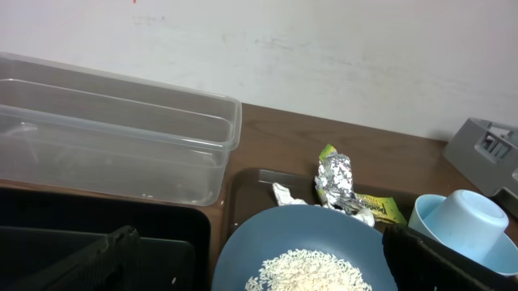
(1) After a vertical flip of this frame, where would the light-blue bowl located at (500, 259) appear: right or left?
Solution: Right
(2) Where should a robot be, right or left of the light-blue bowl located at (500, 259), to push it away from the side edge of the picture it's nearest?
Solution: Right
